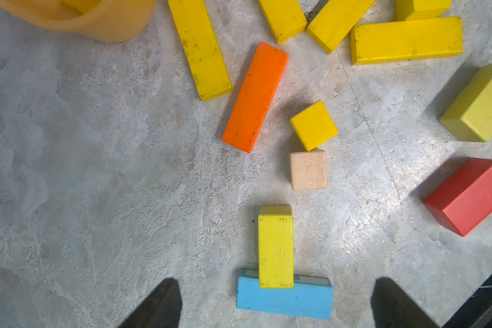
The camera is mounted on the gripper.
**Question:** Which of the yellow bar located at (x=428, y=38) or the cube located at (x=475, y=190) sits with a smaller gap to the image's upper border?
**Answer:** the yellow bar

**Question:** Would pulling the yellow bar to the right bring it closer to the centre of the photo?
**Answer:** no

